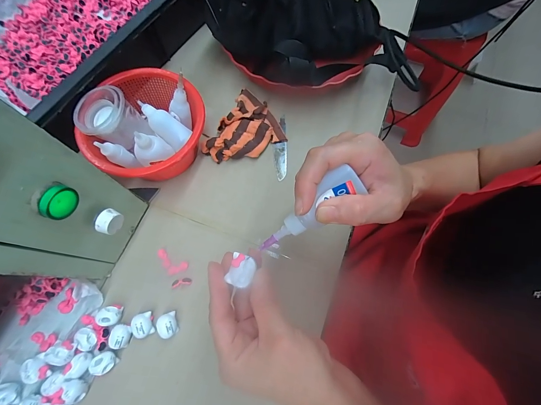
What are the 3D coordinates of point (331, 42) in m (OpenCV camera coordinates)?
(0.091, -0.240, 0.399)

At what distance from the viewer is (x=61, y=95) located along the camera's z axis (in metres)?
0.310

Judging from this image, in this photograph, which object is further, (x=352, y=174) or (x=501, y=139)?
(x=501, y=139)

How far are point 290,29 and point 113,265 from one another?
39.2 cm

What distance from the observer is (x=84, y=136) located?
308mm

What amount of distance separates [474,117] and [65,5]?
4.509 ft

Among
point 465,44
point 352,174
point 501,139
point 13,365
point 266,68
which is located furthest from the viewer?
point 501,139

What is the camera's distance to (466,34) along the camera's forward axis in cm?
74.7

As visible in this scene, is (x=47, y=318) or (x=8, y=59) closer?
(x=47, y=318)

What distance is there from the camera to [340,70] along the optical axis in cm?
38.8

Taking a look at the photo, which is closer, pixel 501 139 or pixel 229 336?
pixel 229 336

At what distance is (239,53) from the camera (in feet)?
1.305

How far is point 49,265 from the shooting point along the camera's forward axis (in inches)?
9.47

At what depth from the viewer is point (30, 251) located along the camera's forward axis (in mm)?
219

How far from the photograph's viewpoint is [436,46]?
0.819 meters

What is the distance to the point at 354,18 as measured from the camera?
38.7 cm

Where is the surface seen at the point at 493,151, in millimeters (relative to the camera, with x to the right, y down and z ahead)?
(261, -60, 312)

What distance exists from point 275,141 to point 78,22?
1.253 ft

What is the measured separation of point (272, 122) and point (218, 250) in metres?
0.205

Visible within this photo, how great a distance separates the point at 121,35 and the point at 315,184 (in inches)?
12.81

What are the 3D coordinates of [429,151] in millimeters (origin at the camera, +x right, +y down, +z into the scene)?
(734, -236, 1228)

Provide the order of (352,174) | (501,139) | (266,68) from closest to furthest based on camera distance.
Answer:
(352,174)
(266,68)
(501,139)

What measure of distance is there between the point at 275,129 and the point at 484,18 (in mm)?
734
